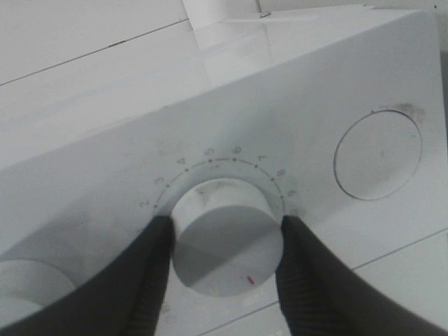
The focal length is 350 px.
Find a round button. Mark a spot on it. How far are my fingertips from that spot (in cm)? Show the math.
Where the fingertips would meet: pixel (225, 246), depth ≈ 12.0 cm
Round button: pixel (378, 155), depth ≈ 12.5 cm
Ahead = object depth - fingertip depth = 12.5 - 12.0 = 0.5 cm
Right of the fingertips ≈ 5.4 cm
Down from the fingertips ≈ -3.2 cm
Straight-line distance = sqrt(ahead^2 + right^2 + down^2) = sqrt(0.5^2 + 5.4^2 + (-3.2)^2) = 6.3 cm
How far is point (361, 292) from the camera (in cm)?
7.9
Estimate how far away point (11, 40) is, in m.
0.518
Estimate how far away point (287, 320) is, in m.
0.105
